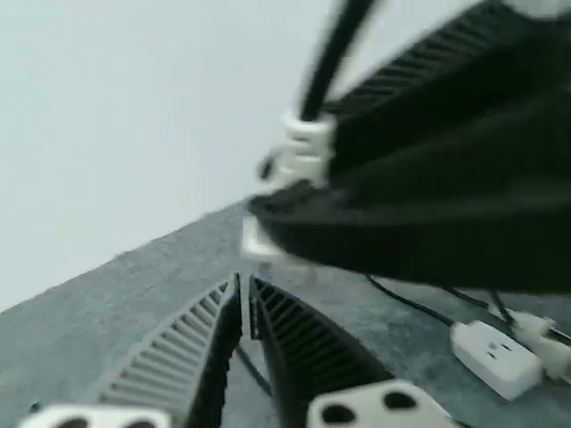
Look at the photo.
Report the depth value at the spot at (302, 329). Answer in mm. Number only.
97
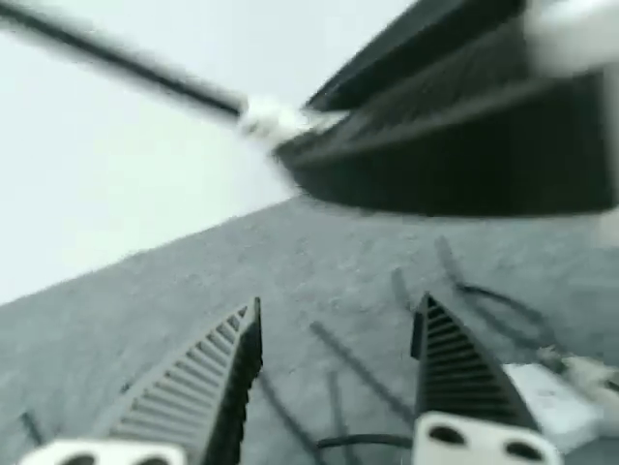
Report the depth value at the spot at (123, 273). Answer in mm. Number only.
458
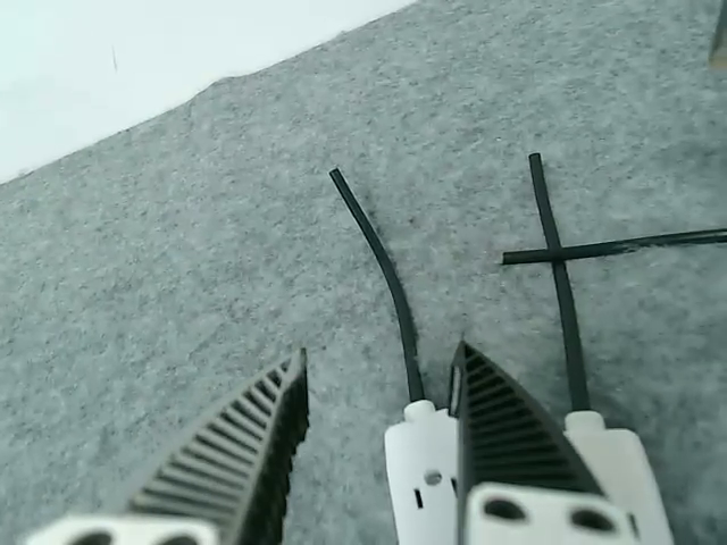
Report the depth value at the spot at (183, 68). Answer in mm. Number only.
406
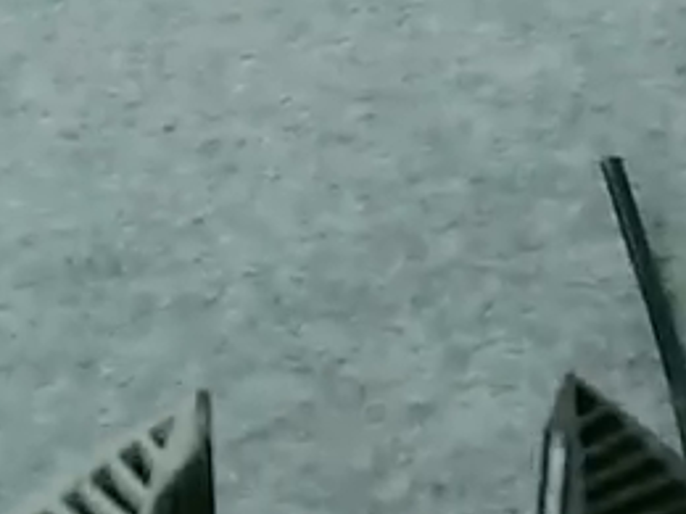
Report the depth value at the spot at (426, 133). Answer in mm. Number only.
355
